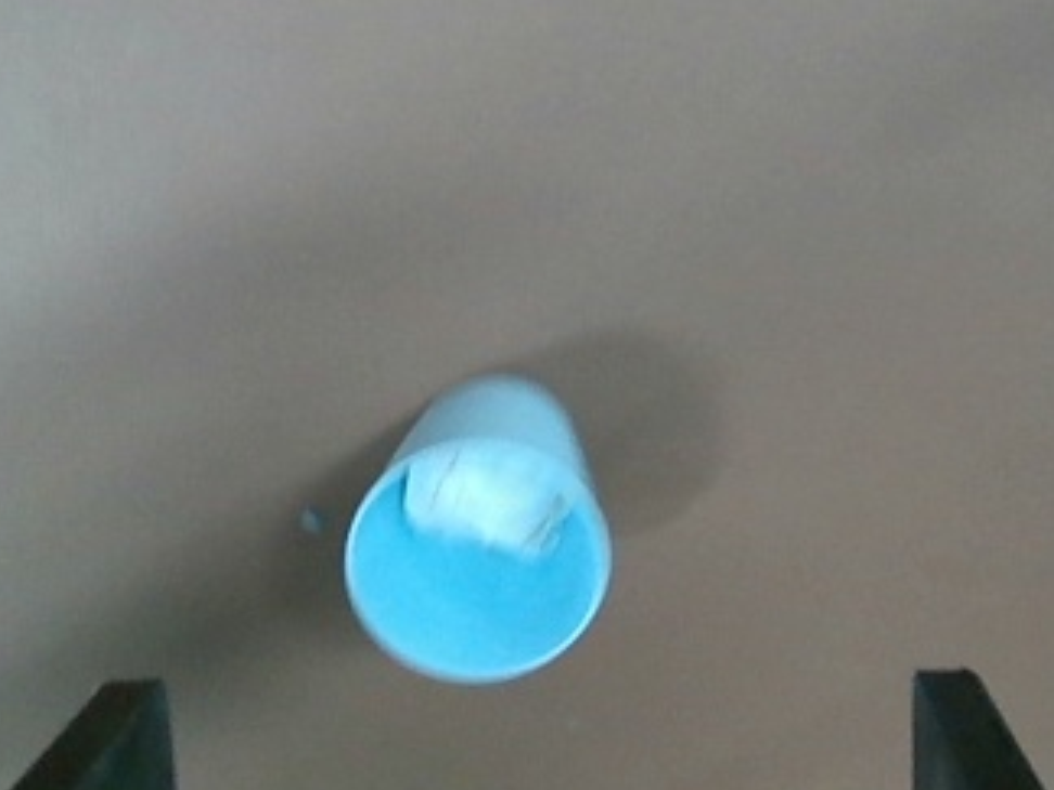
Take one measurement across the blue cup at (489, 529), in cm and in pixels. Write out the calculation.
True span ≈ 7.7 cm
Opposite edges: (346, 577), (593, 495)
Span in pixels = sqrt((593 - 346)^2 + (577 - 495)^2) = 260 px
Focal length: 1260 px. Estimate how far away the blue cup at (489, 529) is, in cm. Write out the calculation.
Depth = focal length * true span / span in pixels = 1260 * 7.7 / 260 = 37.3 cm
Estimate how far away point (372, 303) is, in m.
0.429
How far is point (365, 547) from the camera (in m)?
0.373
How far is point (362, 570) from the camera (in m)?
0.368
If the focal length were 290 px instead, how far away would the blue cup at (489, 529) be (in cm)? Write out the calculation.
Depth = focal length * true span / span in pixels = 290 * 7.7 / 260 = 8.6 cm
